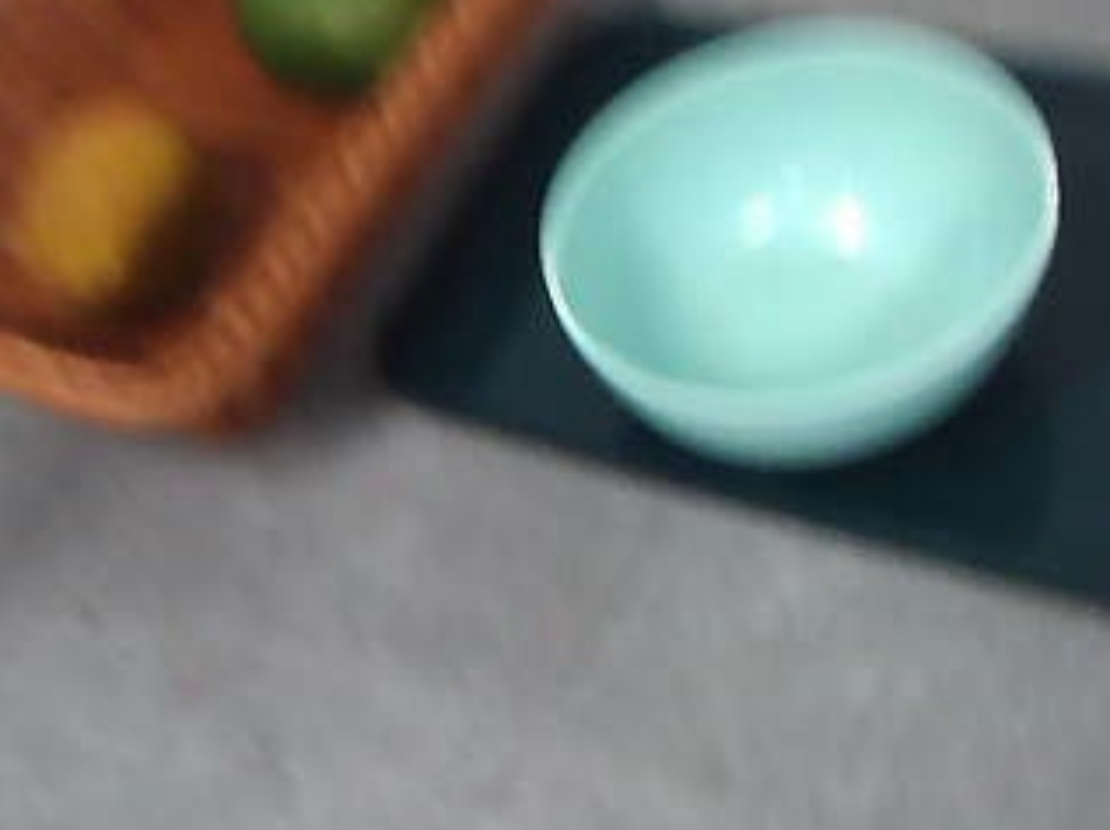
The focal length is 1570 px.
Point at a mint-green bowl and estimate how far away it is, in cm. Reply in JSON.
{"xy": [803, 229], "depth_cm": 42.8}
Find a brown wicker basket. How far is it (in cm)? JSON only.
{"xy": [103, 1], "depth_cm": 55.6}
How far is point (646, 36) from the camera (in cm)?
50.1
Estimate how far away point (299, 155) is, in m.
0.517
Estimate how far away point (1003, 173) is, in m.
0.380
